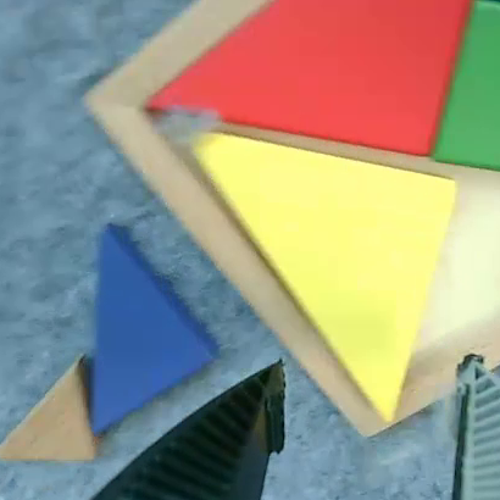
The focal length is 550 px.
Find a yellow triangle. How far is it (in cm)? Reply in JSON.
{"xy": [54, 433], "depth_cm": 16.7}
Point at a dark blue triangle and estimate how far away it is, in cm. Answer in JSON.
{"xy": [151, 344], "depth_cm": 15.2}
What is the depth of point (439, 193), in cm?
13.4
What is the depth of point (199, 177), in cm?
13.6
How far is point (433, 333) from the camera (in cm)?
15.4
